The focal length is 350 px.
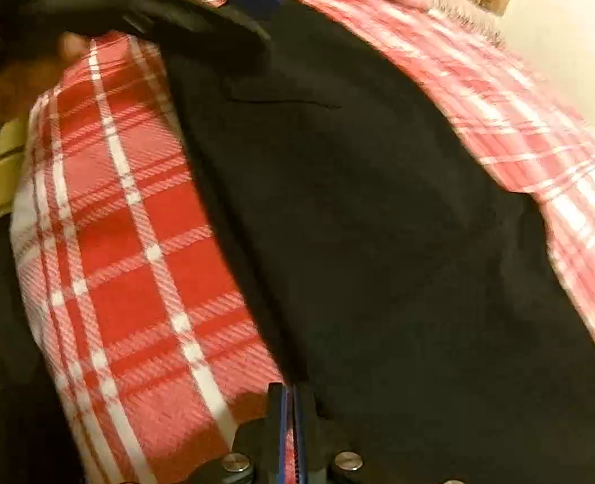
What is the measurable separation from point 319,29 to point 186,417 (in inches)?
12.32

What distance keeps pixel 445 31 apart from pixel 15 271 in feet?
2.911

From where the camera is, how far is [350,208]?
0.558 feet

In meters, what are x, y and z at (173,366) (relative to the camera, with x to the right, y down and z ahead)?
(-0.045, 0.044, 0.114)

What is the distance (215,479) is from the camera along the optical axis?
61 millimetres

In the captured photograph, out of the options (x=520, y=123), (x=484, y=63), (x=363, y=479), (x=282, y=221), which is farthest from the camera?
(x=484, y=63)

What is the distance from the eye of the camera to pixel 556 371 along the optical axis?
0.137 metres

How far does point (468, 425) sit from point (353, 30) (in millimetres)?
462

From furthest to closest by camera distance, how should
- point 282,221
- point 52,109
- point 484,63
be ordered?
point 484,63 → point 52,109 → point 282,221

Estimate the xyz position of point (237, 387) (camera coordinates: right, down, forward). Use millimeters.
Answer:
(-22, 52, 115)

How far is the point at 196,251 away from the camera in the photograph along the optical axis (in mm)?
145

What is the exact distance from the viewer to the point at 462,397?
0.405ft

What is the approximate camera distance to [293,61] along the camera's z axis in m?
0.238

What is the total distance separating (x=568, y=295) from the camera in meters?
0.179

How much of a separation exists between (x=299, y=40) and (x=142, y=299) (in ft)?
0.798

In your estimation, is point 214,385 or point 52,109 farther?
point 52,109

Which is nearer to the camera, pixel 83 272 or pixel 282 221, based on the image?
pixel 83 272

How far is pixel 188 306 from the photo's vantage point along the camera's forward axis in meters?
0.129

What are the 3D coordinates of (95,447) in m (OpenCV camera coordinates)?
(-0.073, 0.070, 0.091)

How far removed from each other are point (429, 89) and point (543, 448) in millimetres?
341

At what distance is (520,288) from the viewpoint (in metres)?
0.163

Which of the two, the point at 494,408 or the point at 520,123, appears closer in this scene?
the point at 494,408
